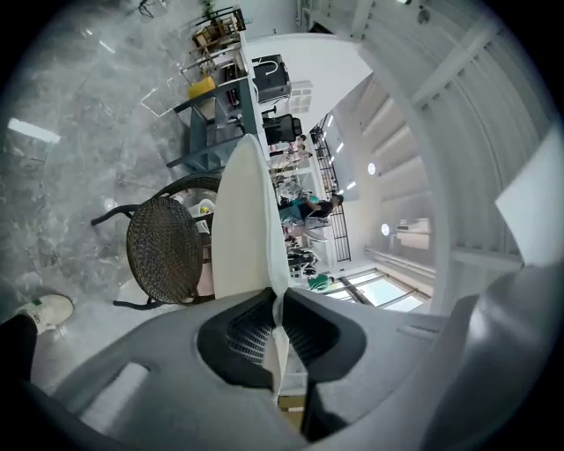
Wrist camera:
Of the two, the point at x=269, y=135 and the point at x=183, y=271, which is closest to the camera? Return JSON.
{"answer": "point at x=183, y=271"}
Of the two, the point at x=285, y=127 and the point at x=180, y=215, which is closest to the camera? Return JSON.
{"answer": "point at x=180, y=215"}
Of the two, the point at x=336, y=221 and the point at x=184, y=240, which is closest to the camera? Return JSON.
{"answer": "point at x=184, y=240"}
